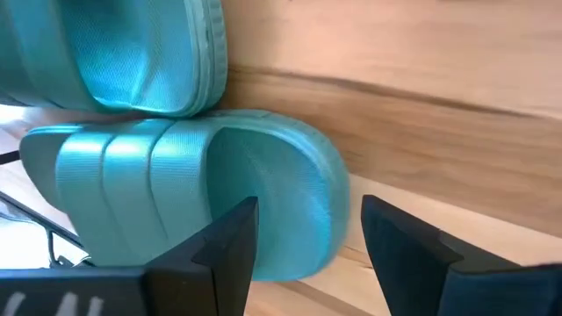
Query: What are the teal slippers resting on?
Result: The teal slippers are on a wooden surface.
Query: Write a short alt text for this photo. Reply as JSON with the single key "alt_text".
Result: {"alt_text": "A black gripper reaching toward a pair of shiny teal slide sandals on a wooden surface."}
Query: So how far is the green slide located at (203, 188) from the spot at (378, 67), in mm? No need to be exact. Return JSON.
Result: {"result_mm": 88}
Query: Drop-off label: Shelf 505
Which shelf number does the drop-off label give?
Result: The drop-off label gives shelf 505.
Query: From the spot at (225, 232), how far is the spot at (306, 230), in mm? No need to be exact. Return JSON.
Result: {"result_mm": 73}
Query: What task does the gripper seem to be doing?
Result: It seems to be reaching for a slipper, perhaps to pick it up or move it.
